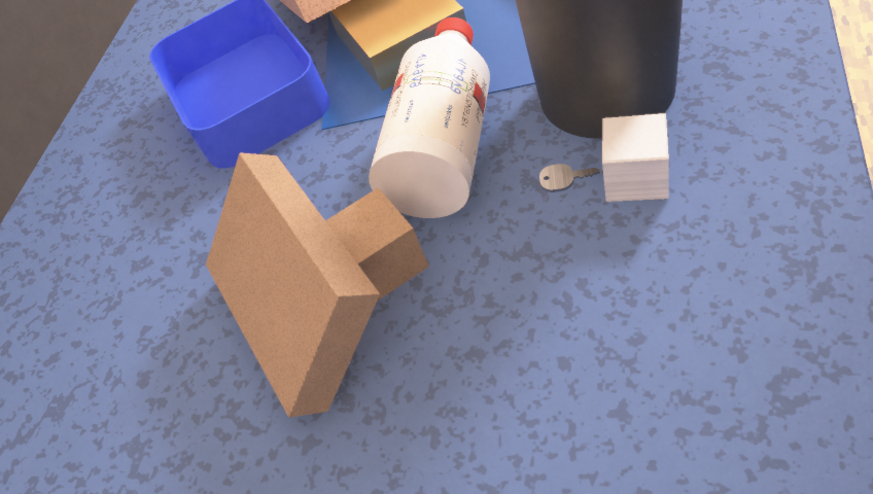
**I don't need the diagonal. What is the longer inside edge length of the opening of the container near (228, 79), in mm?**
150

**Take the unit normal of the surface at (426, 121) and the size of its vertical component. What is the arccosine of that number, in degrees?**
16

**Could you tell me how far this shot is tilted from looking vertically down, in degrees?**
40

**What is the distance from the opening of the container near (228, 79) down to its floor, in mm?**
43

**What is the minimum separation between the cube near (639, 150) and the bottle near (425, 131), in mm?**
86

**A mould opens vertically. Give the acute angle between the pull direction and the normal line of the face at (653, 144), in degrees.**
0

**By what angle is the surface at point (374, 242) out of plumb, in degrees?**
90

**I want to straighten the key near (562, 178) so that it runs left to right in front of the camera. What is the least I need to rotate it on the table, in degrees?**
0

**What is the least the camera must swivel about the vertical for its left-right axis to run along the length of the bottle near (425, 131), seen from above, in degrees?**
80

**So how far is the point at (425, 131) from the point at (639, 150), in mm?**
138

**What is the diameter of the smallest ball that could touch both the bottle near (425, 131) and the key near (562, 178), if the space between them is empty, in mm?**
47

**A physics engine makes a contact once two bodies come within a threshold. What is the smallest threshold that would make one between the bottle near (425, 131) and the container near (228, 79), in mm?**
78

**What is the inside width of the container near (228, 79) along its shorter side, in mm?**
112

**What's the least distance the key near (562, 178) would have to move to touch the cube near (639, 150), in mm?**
4

